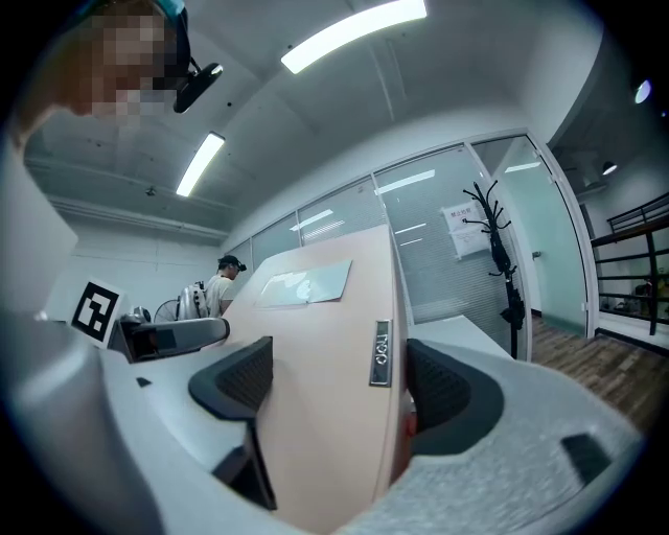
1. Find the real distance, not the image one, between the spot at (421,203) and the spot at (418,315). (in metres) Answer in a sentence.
The estimated distance from the spot at (418,315) to the spot at (421,203) is 1.0 metres.
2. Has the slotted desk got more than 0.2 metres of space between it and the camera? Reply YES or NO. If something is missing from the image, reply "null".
null
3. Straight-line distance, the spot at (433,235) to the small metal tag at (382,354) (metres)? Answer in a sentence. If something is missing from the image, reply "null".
Between the spot at (433,235) and the small metal tag at (382,354), the distance is 1.5 metres.
